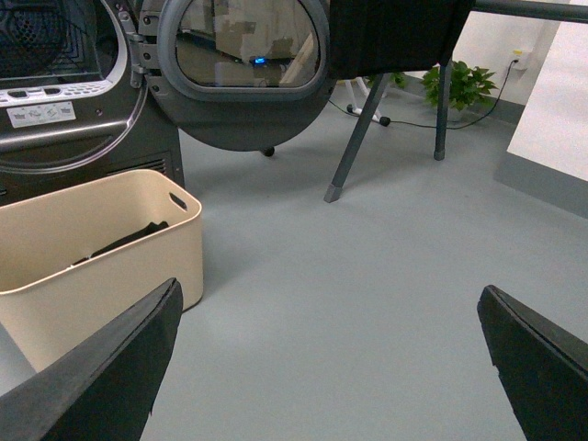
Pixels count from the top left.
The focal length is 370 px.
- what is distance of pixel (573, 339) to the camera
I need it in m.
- 0.075 metres
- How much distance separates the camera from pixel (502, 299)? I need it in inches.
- 3.6 inches
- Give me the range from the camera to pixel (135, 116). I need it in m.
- 0.888 metres
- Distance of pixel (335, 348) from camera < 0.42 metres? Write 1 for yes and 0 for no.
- 0
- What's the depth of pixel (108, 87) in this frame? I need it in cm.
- 84.4 centimetres
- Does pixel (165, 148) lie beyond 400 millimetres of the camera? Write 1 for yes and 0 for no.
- 1
